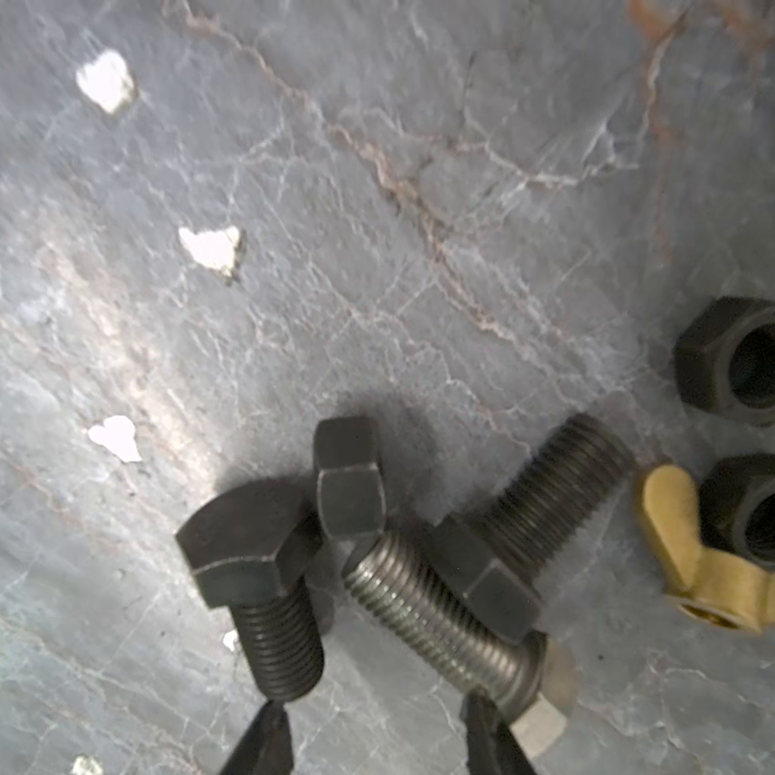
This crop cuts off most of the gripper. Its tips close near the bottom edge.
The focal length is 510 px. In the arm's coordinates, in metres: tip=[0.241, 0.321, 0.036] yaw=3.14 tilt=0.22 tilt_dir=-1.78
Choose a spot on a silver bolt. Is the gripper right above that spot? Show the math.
Silver bolt: at (445, 625)
Where the gripper would land: (379, 647)
Error right in the image ≈ 0.011 m
Error up in the image ≈ 0.016 m
Image right, in the arm's axes = (cos(yaw), sin(yaw)) = (cos(3.14), sin(3.14)) = (-1.000, 0.002)
Image up, in the arm's axes = (-sin(yaw), cos(yaw)) = (-0.002, -1.000)
Move = error right * image right + error up * image up = 0.011 * (-1.000, 0.002) + 0.016 * (-0.002, -1.000) = (-0.011, -0.016) m
Goal = tip + move = (0.241, 0.321) + (-0.011, -0.016) = (0.230, 0.305) m
Distance to move = sqrt((-0.011)^2 + (-0.016)^2) = 0.019 m
Lined up (within 0.02 m)? 0.019 < 0.02, so yes
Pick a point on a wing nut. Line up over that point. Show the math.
Wing nut: at (722, 586)
Where the gripper would land: (379, 647)
Error right in the image ≈ 0.067 m
Error up in the image ≈ 0.023 m
Image right, in the arm's axes = (cos(yaw), sin(yaw)) = (cos(3.14), sin(3.14)) = (-1.000, 0.002)
Image up, in the arm's axes = (-sin(yaw), cos(yaw)) = (-0.002, -1.000)
Move = error right * image right + error up * image up = 0.067 * (-1.000, 0.002) + 0.023 * (-0.002, -1.000) = (-0.067, -0.023) m
Goal = tip + move = (0.241, 0.321) + (-0.067, -0.023) = (0.174, 0.298) m
Distance to move = sqrt((-0.067)^2 + (-0.023)^2) = 0.071 m
Already lined up (within 0.02 m)? 0.071 >= 0.02, so no
